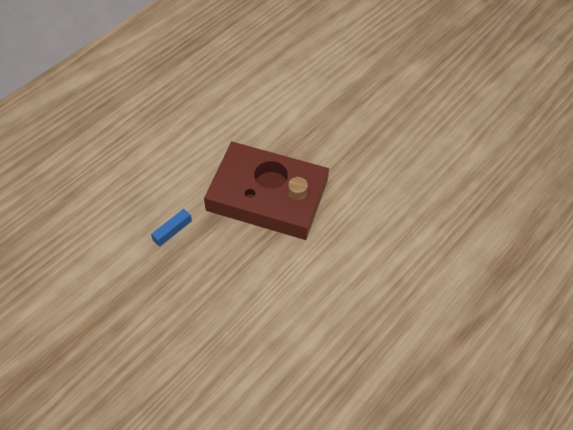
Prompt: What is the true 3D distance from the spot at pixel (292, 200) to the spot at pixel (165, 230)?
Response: 18 centimetres

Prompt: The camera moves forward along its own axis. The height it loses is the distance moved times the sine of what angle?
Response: 58 deg

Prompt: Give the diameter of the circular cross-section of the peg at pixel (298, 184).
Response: 3 centimetres

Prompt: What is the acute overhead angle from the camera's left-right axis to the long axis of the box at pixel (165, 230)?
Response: 46 deg

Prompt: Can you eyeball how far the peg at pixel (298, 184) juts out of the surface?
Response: 2 centimetres

